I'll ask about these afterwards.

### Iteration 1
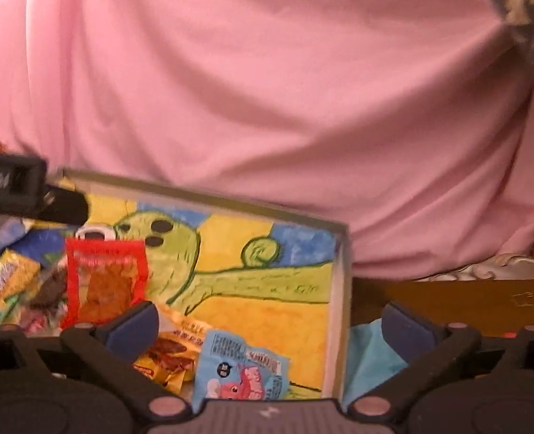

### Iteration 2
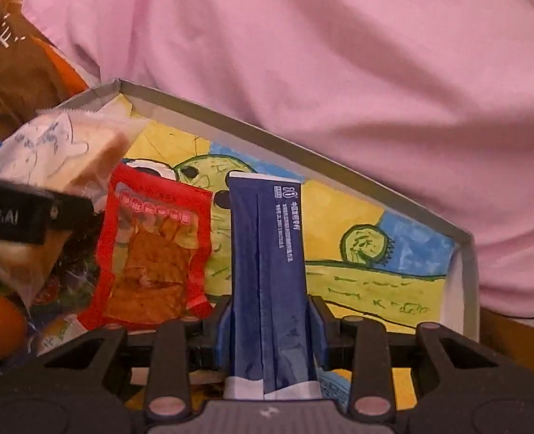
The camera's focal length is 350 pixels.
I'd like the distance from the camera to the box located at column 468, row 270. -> roughly 220 mm
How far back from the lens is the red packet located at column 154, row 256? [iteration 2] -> roughly 183 mm
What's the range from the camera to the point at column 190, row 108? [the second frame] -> roughly 291 mm
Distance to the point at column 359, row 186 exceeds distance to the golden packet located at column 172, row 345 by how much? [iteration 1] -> roughly 133 mm
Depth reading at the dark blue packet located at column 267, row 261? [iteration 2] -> roughly 141 mm
